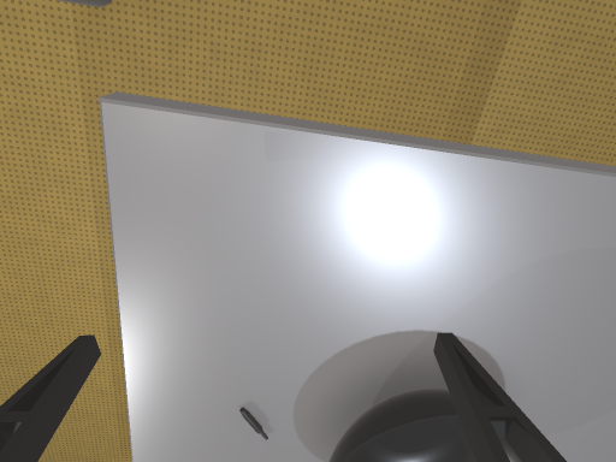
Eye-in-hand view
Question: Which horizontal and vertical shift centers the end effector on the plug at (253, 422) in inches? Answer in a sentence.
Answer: The sideways and vertical offset from the gripper's axis to the plug at (253, 422) is 1.4 inches left and 9.3 inches down.

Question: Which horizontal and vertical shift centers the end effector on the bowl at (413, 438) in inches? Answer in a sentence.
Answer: The sideways and vertical offset from the gripper's axis to the bowl at (413, 438) is 4.6 inches right and 10.8 inches down.

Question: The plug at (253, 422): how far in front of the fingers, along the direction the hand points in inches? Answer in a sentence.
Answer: The forward distance from the fingertips along the gripper's axis to the plug at (253, 422) is 5.3 inches.

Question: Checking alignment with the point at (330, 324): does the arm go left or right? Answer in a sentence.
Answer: In the photo, the point at (330, 324) is found to the right of the gripper.

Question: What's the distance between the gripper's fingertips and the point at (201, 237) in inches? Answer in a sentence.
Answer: Measured from the fingertips, the point at (201, 237) is 6.5 inches away.

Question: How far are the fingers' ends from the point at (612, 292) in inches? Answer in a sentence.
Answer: From the fingertips, the distance to the point at (612, 292) comes to 12.6 inches.

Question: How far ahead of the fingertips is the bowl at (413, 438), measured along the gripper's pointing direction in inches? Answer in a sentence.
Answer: In the pointing direction, the distance still to close between the jaws and the bowl at (413, 438) is 5.6 inches.

